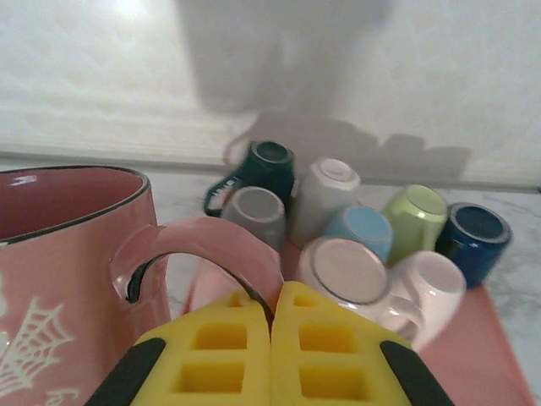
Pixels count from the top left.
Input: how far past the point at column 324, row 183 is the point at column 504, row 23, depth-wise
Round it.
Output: 8 cm
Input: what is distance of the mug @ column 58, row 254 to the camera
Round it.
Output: 8 cm
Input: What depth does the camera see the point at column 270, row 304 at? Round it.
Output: 8 cm
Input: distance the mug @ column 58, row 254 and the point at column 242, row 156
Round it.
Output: 49 cm
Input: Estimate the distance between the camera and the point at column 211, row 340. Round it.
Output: 7 cm
